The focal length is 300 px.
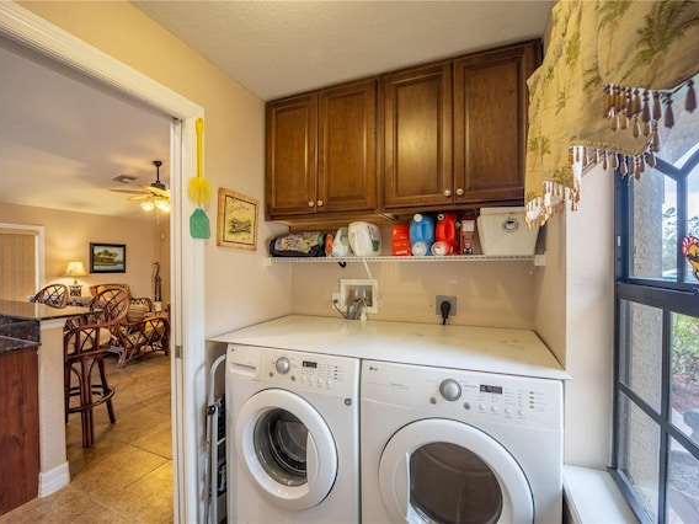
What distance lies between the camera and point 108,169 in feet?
11.2

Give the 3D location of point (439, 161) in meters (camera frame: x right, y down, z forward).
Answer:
(0.45, -0.50, 1.50)

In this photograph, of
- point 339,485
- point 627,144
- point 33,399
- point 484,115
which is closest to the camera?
point 627,144

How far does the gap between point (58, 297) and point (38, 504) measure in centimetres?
274

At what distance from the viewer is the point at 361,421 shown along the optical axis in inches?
46.0

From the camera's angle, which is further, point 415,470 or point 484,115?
point 484,115

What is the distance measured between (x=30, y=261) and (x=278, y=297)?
198 inches

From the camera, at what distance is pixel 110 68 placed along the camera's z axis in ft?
3.48

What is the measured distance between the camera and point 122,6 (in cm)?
112

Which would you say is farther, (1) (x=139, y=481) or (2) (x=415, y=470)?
(1) (x=139, y=481)

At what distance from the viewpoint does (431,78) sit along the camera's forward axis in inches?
59.7

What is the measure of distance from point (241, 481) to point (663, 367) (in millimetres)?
1626

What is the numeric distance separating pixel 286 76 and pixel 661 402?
6.52 feet

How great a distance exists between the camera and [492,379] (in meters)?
1.02

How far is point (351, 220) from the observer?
186 centimetres

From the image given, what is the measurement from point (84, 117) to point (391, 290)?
8.62 ft

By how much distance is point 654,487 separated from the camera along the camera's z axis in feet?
2.78

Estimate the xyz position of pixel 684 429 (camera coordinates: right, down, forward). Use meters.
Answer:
(0.79, 0.40, 0.71)

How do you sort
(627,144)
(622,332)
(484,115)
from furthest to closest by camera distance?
(484,115), (622,332), (627,144)

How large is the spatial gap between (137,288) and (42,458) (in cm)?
463

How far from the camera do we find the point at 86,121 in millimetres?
2300

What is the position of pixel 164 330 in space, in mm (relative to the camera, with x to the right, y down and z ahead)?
(-2587, 950, 4151)

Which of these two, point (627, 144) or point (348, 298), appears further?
point (348, 298)
